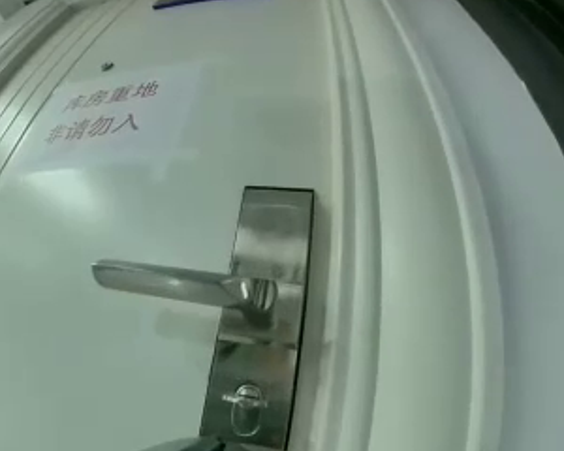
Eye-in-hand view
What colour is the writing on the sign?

Red

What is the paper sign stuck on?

A pale door

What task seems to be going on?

Probably opening a door

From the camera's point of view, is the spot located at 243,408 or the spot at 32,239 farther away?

spot at 32,239

